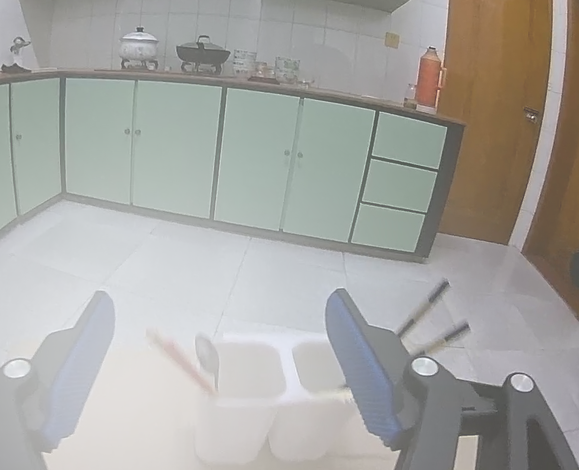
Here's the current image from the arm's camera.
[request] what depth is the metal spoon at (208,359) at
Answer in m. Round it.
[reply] Approximately 0.3m
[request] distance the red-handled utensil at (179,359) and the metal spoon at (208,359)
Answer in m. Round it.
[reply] Approximately 0.1m
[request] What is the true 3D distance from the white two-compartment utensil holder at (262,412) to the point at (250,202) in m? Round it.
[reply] Approximately 1.6m
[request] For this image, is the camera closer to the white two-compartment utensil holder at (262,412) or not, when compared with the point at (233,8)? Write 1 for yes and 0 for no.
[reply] 1
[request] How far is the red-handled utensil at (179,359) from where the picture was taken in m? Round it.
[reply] Approximately 0.2m
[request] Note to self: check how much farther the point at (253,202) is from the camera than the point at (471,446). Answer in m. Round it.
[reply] Approximately 1.5m
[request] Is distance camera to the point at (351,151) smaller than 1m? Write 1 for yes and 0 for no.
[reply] 0
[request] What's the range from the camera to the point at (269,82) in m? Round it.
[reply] Approximately 1.7m
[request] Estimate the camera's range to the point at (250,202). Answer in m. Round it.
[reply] Approximately 1.8m
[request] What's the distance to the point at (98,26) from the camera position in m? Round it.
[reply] Approximately 1.9m
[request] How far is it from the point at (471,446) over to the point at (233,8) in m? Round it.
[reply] Approximately 2.3m
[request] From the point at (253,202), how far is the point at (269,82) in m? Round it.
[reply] Approximately 0.6m
